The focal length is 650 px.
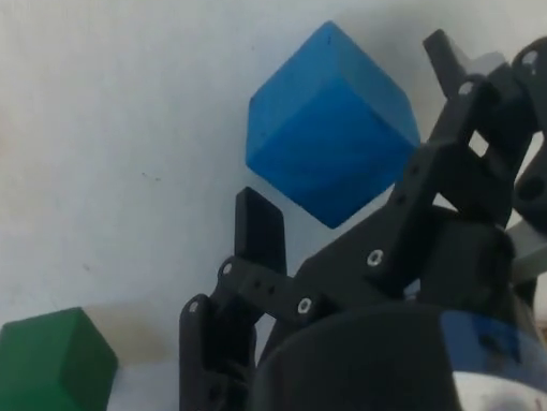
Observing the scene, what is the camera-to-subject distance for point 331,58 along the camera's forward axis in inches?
9.17

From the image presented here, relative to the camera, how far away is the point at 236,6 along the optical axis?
0.259 m

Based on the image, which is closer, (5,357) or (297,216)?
(297,216)

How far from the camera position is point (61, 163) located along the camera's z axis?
30.5 cm

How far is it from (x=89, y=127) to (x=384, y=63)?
13.2cm

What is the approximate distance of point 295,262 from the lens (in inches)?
13.38

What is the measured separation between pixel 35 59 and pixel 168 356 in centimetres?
19.5

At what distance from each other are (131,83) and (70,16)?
0.035m

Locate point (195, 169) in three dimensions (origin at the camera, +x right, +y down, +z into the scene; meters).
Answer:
(-0.037, -0.017, 0.306)

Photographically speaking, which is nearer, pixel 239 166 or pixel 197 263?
pixel 239 166

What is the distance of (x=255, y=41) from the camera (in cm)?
26.7

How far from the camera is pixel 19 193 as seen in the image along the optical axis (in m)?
0.316

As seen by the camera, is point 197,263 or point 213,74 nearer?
point 213,74

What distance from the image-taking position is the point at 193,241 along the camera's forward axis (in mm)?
334

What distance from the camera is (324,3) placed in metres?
0.257

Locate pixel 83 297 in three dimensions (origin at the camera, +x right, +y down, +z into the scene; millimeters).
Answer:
(-105, 51, 360)

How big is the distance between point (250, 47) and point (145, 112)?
0.056 meters

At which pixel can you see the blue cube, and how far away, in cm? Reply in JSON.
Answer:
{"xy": [330, 122], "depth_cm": 23.1}
